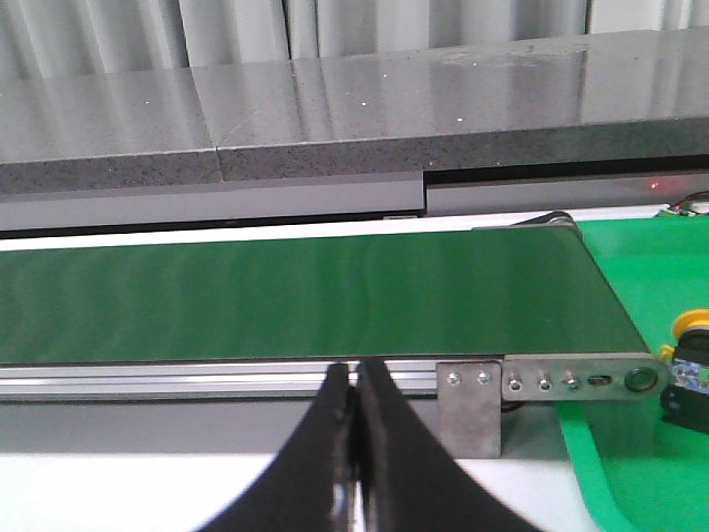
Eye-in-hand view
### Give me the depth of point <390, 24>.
That's 110.8cm.

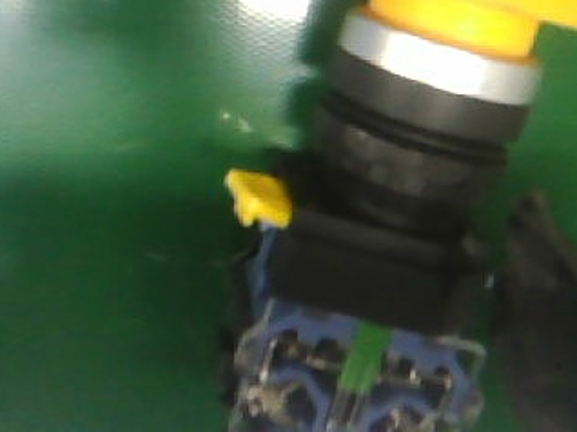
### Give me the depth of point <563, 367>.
That's 10.2cm.

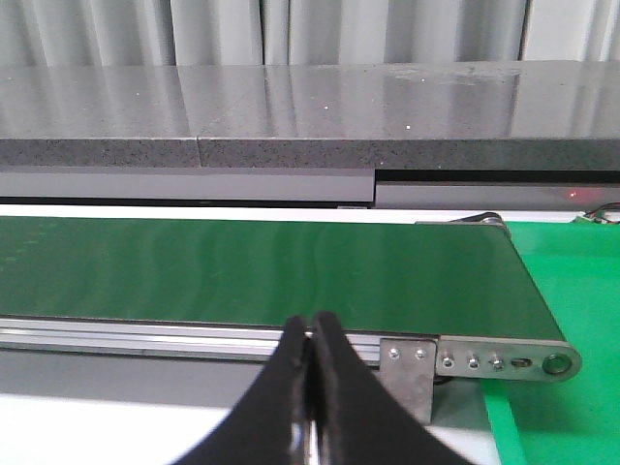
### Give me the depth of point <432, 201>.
That's 61.5cm.

